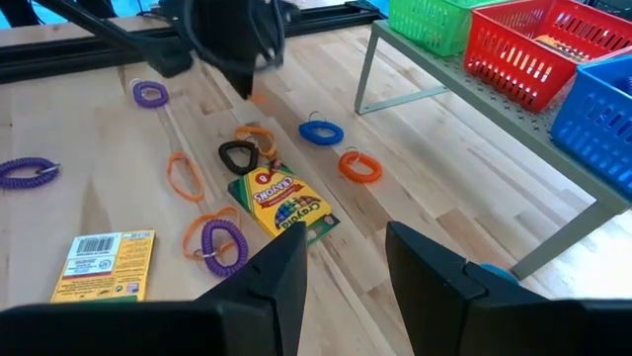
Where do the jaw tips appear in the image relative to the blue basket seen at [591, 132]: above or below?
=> below
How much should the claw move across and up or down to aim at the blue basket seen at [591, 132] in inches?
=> right: 7.3; up: 0.2
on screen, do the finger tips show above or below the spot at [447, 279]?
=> above
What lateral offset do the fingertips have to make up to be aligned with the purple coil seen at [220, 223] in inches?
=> left: 4.4
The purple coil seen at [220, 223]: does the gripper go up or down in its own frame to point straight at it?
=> down
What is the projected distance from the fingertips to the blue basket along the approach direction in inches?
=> 5.2
